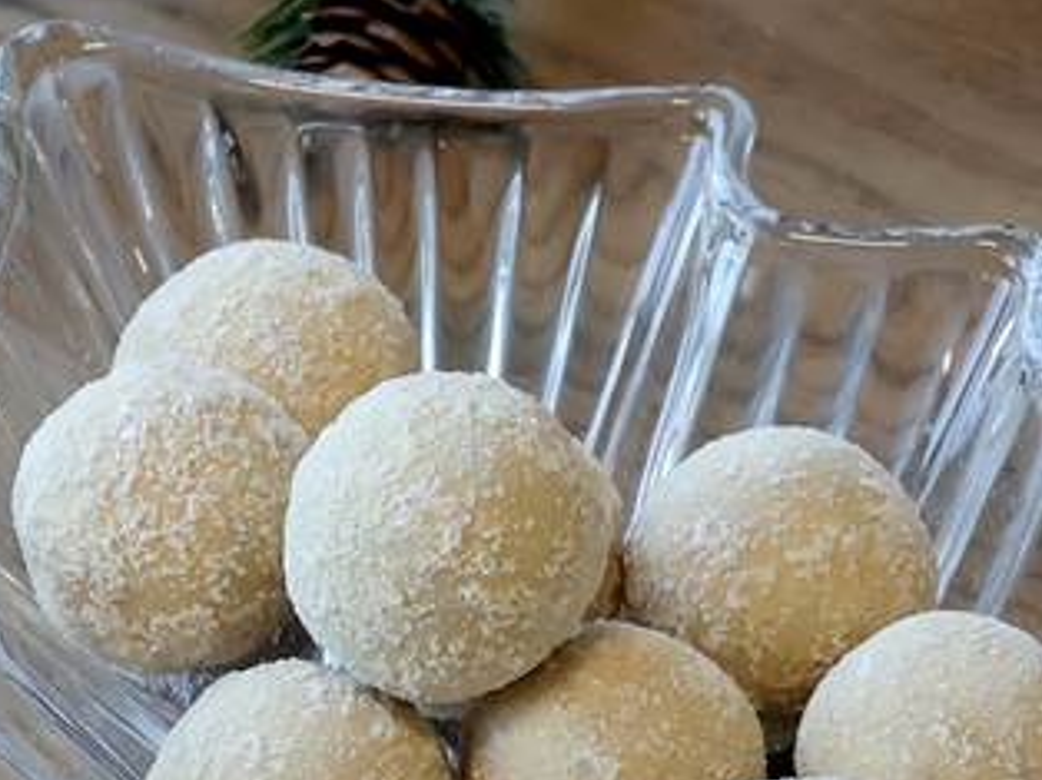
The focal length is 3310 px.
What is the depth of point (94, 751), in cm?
33.9
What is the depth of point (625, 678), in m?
0.317
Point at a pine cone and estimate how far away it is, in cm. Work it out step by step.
Pixel: (396, 38)
Opposite edges: (310, 28), (499, 51)
Size in the image = sqrt((499 - 310)**2 + (51 - 28)**2) = 190 px
Physical size ~ 2.4 cm
Depth = focal length * physical size / size in the image = 3310 * 2.4 / 190 = 41.8 cm
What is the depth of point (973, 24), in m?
0.440
